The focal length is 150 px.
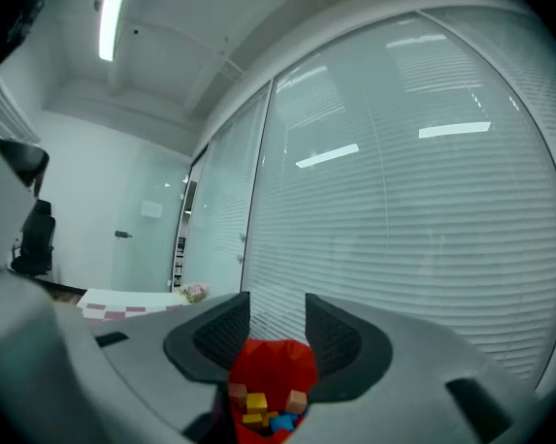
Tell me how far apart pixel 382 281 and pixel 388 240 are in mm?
99

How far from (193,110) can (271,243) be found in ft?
10.88

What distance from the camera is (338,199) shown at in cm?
41.6

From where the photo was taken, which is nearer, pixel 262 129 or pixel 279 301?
pixel 279 301

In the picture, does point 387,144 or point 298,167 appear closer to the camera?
point 387,144

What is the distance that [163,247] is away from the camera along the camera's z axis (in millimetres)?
1932

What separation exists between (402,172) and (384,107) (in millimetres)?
250

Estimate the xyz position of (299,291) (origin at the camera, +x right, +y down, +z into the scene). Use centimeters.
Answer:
(6.9, 22.1, 43.7)

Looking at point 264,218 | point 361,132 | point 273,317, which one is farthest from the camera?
point 264,218

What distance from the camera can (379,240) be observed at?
31.8 centimetres

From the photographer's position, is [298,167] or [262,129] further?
[262,129]

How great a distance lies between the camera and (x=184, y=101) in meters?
2.03

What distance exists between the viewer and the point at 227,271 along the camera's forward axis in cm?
74.0

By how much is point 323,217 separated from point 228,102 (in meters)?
2.13

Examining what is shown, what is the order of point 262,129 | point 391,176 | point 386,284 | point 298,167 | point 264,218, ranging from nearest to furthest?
1. point 386,284
2. point 391,176
3. point 298,167
4. point 264,218
5. point 262,129

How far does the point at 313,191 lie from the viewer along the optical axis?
0.48 m

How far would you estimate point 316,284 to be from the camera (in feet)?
1.33

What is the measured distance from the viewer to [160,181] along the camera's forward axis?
1.90 metres

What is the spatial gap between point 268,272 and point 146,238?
2254mm

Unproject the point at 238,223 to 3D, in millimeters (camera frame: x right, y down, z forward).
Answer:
(-210, 8, 754)

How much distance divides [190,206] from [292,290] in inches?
98.04

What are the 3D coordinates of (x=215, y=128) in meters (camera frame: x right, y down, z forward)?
(-0.788, -1.199, 1.593)

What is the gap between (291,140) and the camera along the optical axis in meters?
0.61
